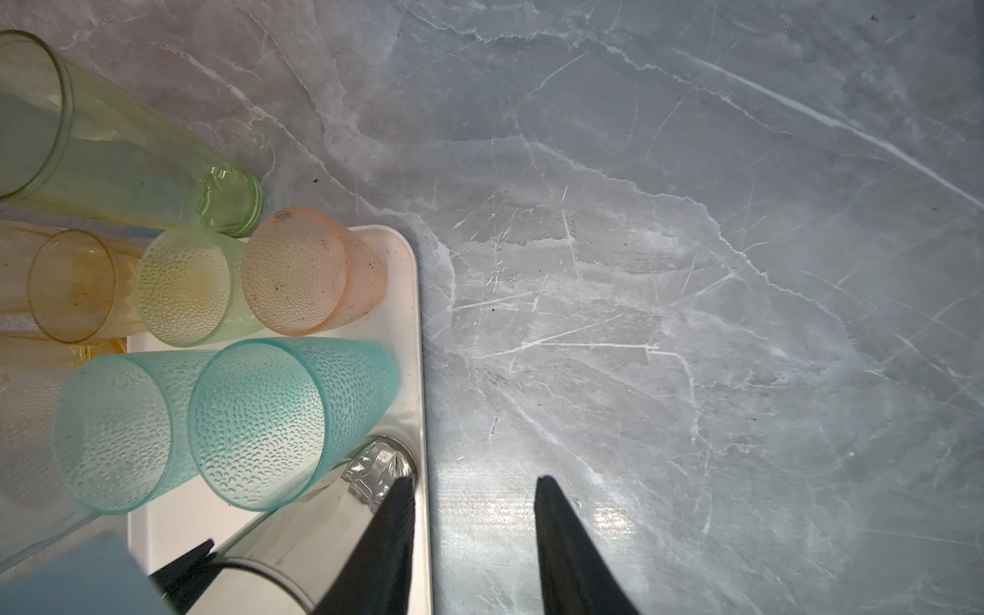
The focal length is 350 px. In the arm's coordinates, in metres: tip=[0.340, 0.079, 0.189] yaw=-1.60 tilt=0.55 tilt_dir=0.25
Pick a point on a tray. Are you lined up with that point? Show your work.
Tray: pixel (189, 515)
Going straight down, the gripper lands at: (514, 380)
Gap right in the image ≈ -0.286 m
Gap up in the image ≈ -0.118 m
Image right, in the arm's axes = (cos(yaw), sin(yaw)) = (cos(-1.60), sin(-1.60)) = (-0.029, -1.000)
Image up, in the arm's axes = (-sin(yaw), cos(yaw)) = (1.000, -0.029)
Move = gap right × image right + gap up × image up = -0.286 × (-0.029, -1.000) + (-0.118) × (1.000, -0.029) = (-0.110, 0.289) m
Target = tip + move = (0.340, 0.079) + (-0.110, 0.289) = (0.230, 0.368) m
Length of the move = √((-0.110)² + 0.289²) = 0.309 m
Lined up (within 0.02 m)? 0.309 ≥ 0.02, so no
